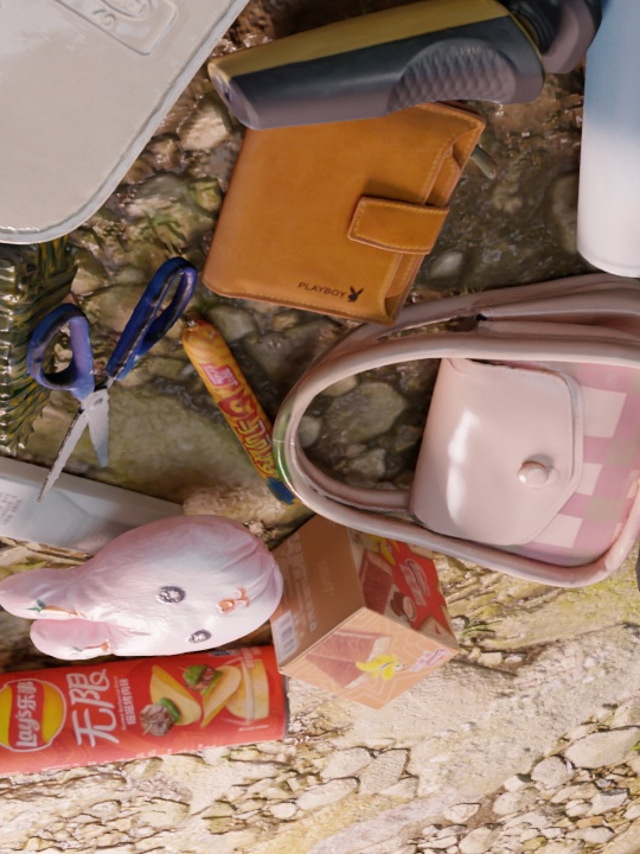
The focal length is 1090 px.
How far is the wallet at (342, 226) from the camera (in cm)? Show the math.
Edge pixels: (206, 286), (483, 120)
Real span ≈ 16.0 cm
Apparent span = √((483 − 206)² + (286 − 120)²) = 323 px
Distance = focal length × real span / apparent span = 1090 × 16.0 / 323 = 54.0 cm
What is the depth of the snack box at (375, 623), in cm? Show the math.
Edge pixels: (364, 533), (364, 705)
Real span ≈ 11.3 cm
Apparent span = 705 − 533 = 172 px
Distance = focal length × real span / apparent span = 1090 × 11.3 / 172 = 71.6 cm
